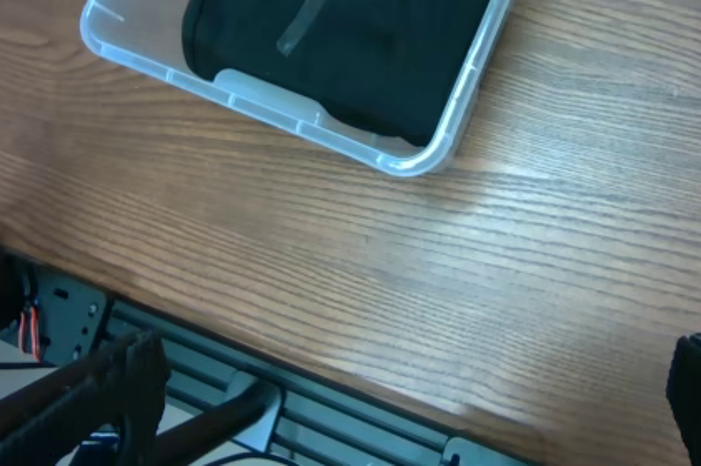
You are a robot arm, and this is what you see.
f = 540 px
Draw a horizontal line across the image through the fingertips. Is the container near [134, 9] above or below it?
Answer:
In the image, the container near [134, 9] is above the fingertips.
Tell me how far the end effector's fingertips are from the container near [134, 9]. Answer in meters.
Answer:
About 0.397 meters from the container near [134, 9].
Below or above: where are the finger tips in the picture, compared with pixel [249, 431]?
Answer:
The finger tips appear above pixel [249, 431] in the picture.
